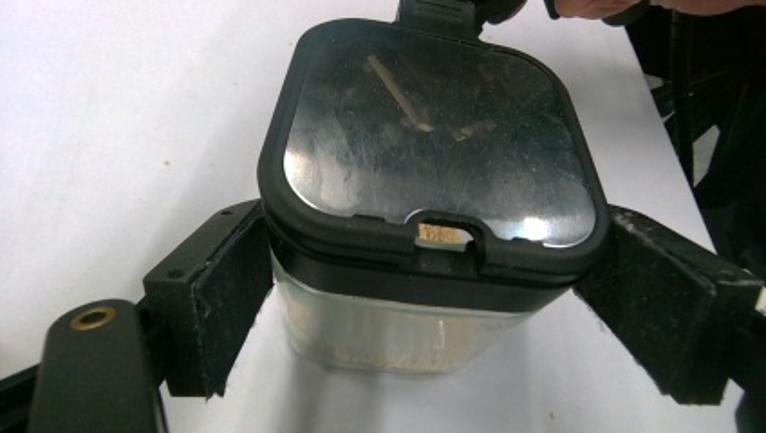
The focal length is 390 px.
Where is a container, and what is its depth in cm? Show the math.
Pixel: (423, 143)
Endpoints: (262, 195), (602, 195)
Size in pixels = 602 − 262 = 340 px
Actual size ≈ 6.6 cm
Distance from the camera = focal length × actual size / size in pixels = 390 × 6.6 / 340 = 7.6 cm
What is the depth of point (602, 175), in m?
0.218
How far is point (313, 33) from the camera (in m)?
0.092
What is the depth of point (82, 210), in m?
0.158
